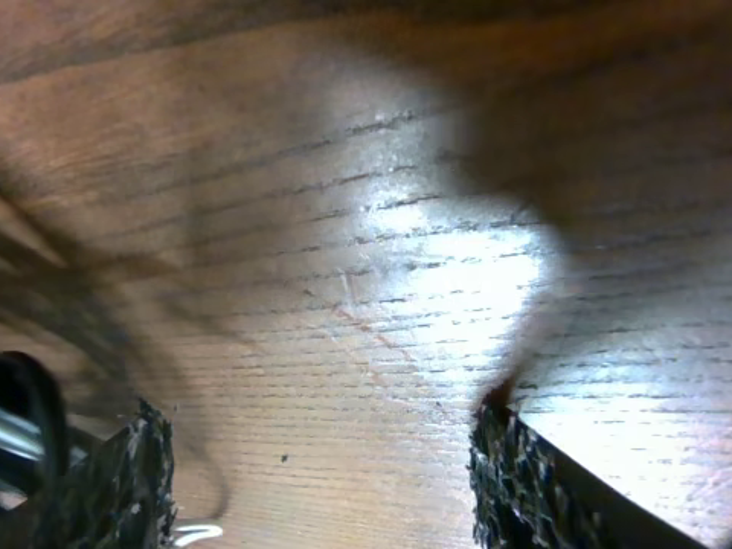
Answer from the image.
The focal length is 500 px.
> What's the camera's distance to the surface at column 685, row 226? (Unit: metres) No need to be exact. Reply in plain English.
I'd estimate 0.07 m.
> Depth of the surface at column 52, row 429 minus depth of the surface at column 450, row 290? (Unit: metres) No need to be exact. Reply in plain English.
Something like 0.02 m.
> How far away does the surface at column 328, row 227 sit from the point where this was shot? (Unit: metres) No need to be exact. Reply in plain English.
Approximately 0.08 m.
> Tell me how far into the scene the surface at column 231, row 508 sits, measured from the camera. (Unit: metres) No need to be exact. Reply in plain English.
It's roughly 0.16 m from the lens.
> How far off is the surface at column 473, row 285 from whoever took this picture? (Unit: metres) No need to be exact. Reply in plain English.
It's about 0.08 m away.
> Estimate depth: the surface at column 566, row 497. (Unit: metres) No need to be exact. Reply in plain English.
Maybe 0.07 m.
> Estimate the true distance between the surface at column 450, row 290 and the surface at column 328, row 227. (Unit: metres) No need to be exact. Reply in plain English.
Just about 0.02 m.
> How far do you reckon the surface at column 473, row 285 is from the surface at column 685, row 226? (Unit: metres) No need to be exact. Reply in plain English.
Roughly 0.03 m.
